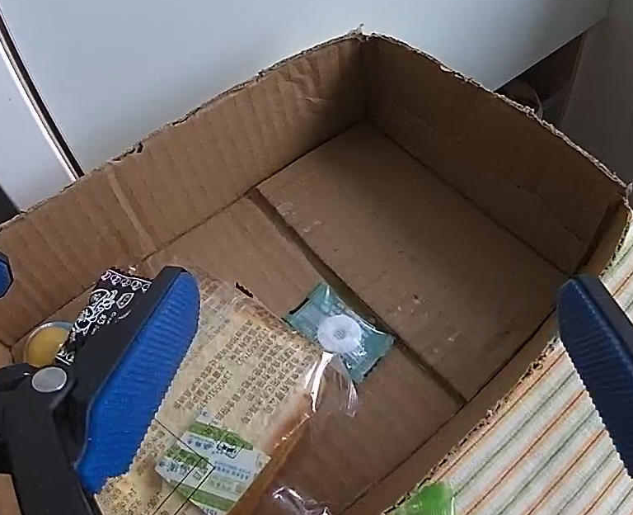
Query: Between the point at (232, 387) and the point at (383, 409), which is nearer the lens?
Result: The point at (232, 387)
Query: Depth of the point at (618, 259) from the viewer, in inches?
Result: Approx. 8.7 inches
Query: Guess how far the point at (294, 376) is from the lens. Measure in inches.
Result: Approx. 6.8 inches
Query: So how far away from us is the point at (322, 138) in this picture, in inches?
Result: Approx. 10.9 inches
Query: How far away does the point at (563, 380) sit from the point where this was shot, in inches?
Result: Approx. 7.8 inches
